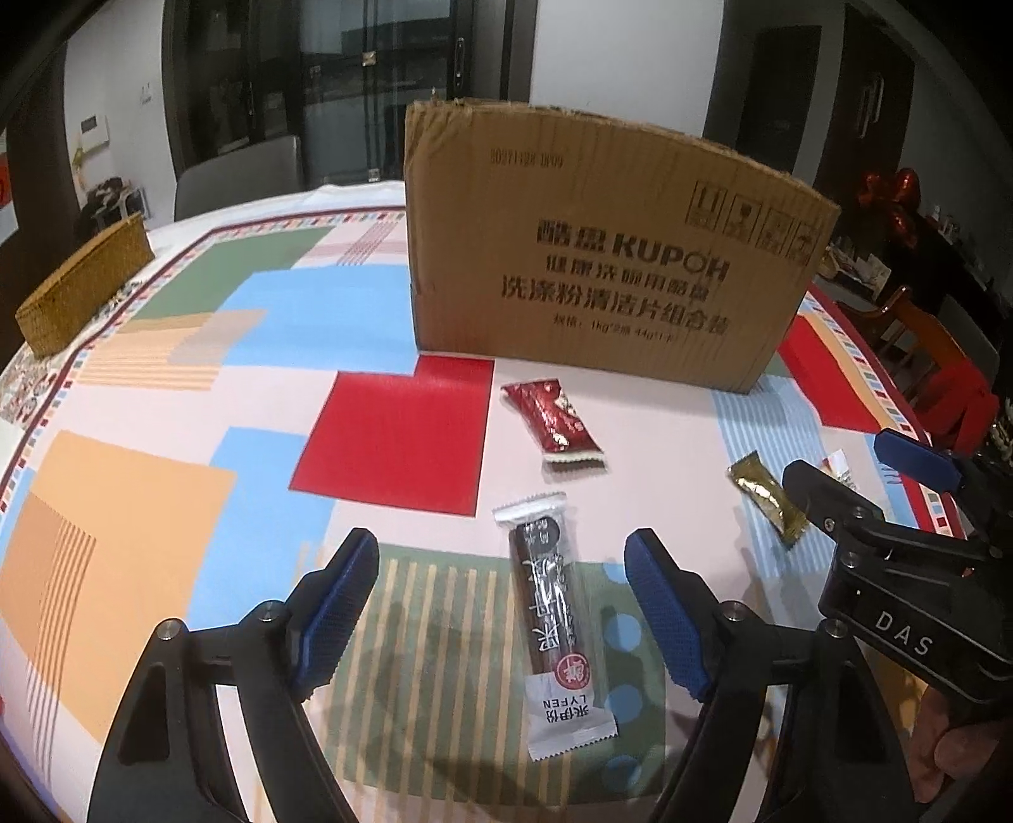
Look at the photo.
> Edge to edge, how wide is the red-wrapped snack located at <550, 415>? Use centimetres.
Something like 2.3 centimetres.
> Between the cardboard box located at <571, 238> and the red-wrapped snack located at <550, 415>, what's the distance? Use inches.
Around 3.5 inches.
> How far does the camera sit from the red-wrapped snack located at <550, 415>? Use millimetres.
About 191 millimetres.
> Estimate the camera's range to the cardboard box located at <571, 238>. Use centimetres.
Approximately 17.0 centimetres.
